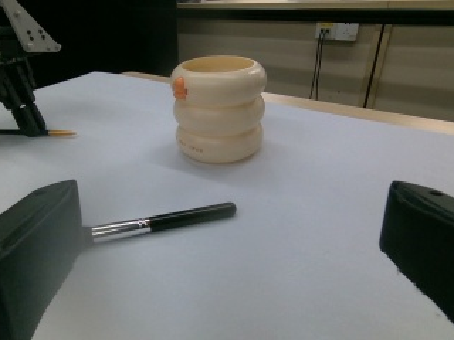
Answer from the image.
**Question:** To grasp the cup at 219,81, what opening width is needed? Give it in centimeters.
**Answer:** I'd put it at 9.7 centimeters.

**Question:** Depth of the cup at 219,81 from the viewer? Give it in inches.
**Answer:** 11.5 inches.

